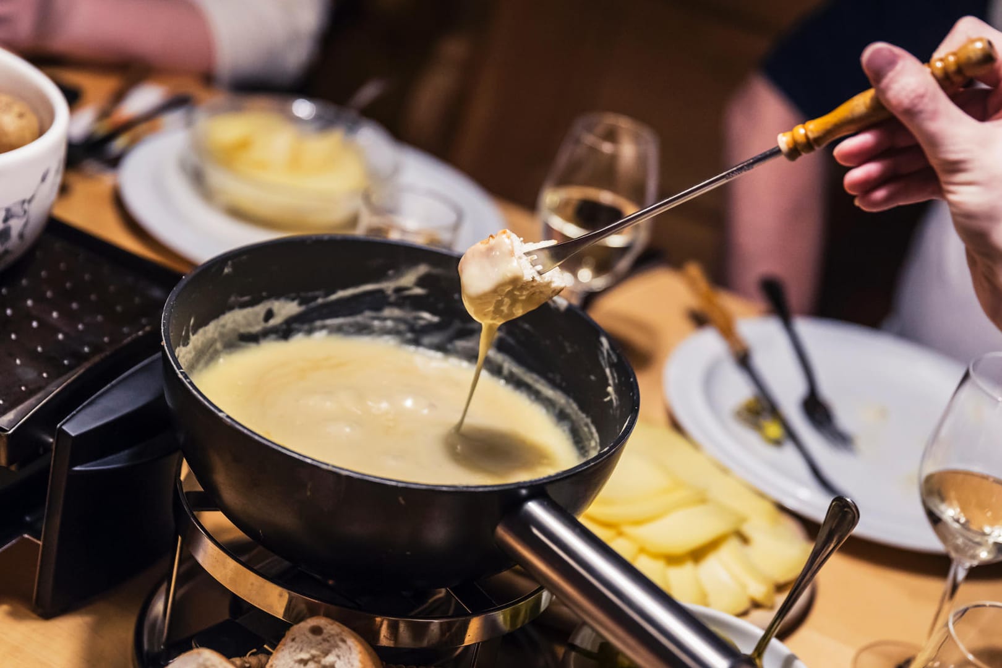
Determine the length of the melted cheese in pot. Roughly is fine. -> 184mm
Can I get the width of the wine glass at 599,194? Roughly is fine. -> 68mm
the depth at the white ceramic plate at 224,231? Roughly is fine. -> 914mm
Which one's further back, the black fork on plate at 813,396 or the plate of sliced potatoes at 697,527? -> The black fork on plate
